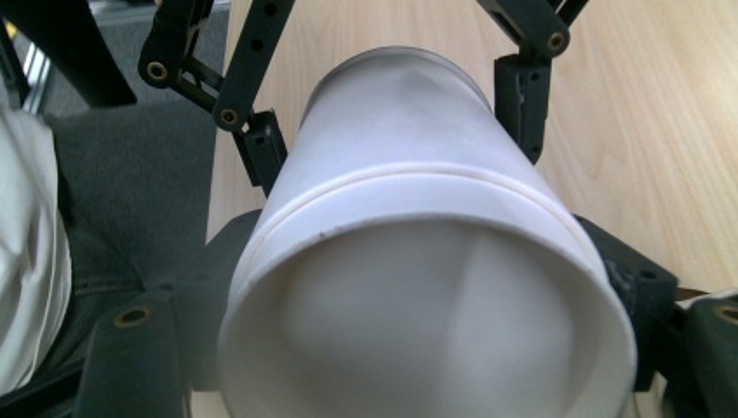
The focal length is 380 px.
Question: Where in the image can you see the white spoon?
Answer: no white spoon in this image

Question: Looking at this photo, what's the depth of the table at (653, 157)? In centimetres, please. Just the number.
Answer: 23.3

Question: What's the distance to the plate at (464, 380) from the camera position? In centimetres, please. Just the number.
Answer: no plate in view

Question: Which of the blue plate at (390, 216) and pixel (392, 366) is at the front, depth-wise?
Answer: not in view

